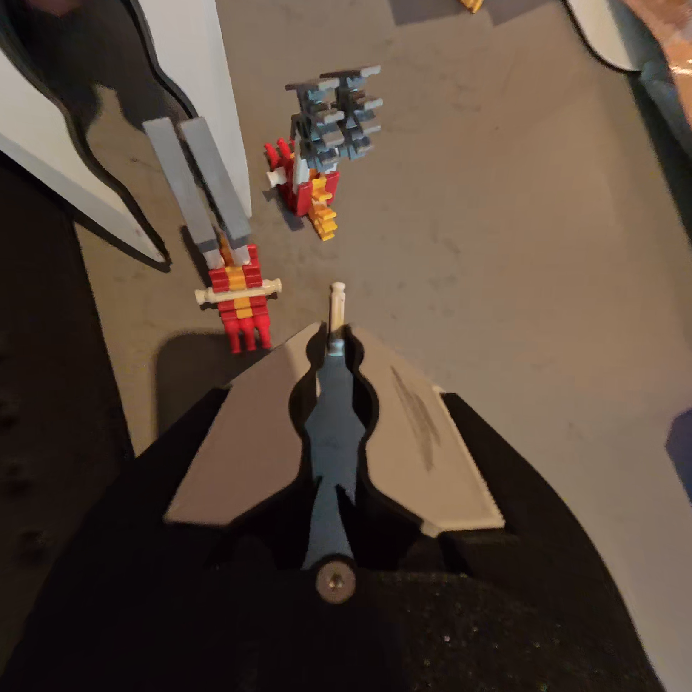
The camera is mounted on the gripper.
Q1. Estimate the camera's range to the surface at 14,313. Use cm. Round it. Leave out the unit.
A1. 12

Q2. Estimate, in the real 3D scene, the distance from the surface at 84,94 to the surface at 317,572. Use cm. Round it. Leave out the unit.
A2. 21

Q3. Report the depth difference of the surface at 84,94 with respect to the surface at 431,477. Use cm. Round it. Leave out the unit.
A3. 9

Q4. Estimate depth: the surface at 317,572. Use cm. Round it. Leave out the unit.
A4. 5

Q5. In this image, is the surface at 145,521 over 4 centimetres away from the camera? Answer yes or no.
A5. Yes.

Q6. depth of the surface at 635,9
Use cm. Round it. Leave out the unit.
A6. 21

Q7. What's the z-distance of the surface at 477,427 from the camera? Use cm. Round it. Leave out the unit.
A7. 8

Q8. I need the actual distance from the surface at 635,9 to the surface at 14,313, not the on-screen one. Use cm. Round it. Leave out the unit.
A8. 35

